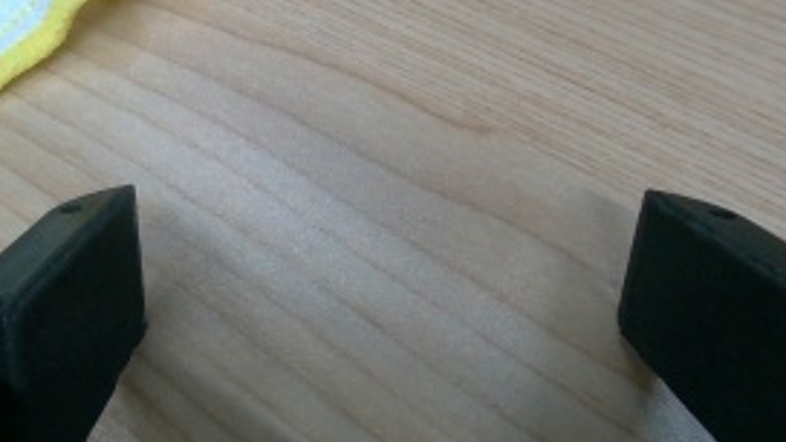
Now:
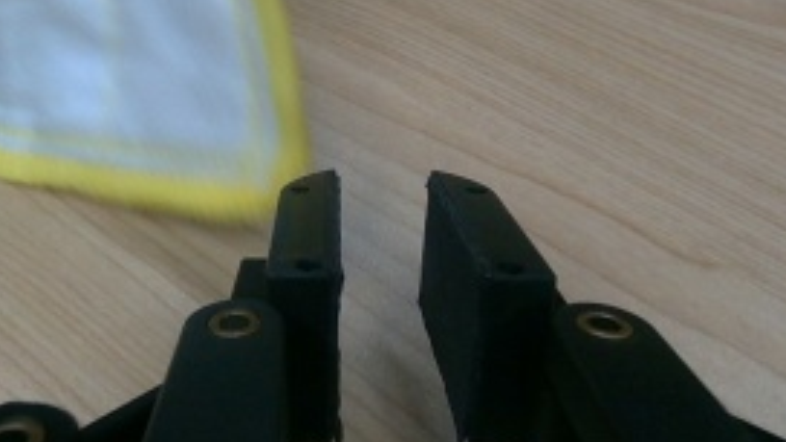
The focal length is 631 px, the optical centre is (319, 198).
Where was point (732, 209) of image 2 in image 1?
[519, 67]
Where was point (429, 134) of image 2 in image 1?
[175, 10]
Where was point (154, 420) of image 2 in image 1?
on the gripper
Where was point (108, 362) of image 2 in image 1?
out of view
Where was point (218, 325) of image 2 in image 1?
on the gripper
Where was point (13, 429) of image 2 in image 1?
on the gripper
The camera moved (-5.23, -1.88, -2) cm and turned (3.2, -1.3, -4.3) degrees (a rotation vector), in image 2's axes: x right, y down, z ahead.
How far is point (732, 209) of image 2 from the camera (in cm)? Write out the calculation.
Match in image 1: (519, 67)
Lens distortion: small
Without the rotation = (519, 67) rotated by (-3.2, 1.3, 4.3) degrees = (541, 118)
Shift in x = 541 - 732 = -191 px
Pixels from centre = 541 - 319 = 222 px
Depth = (focal length * move right - pixels from centre * move ahead) / shift = (631 * (-5.23) - 222 * (-2)) / (-191) = (-3300.13 - (-444)) / (-191) = -2856.13 / (-191) = 15.0 cm
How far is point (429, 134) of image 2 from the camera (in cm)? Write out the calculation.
Match in image 1: (175, 10)
Lens distortion: small
Without the rotation = (175, 10) rotated by (-3.2, 1.3, 4.3) degrees = (205, 39)
Shift in x = 205 - 429 = -224 px
Pixels from centre = 205 - 319 = -114 px
Depth = (focal length * move right - pixels from centre * move ahead) / shift = (631 * (-5.23) - (-114) * (-2)) / (-224) = (-3300.13 - 228) / (-224) = -3528.13 / (-224) = 15.8 cm
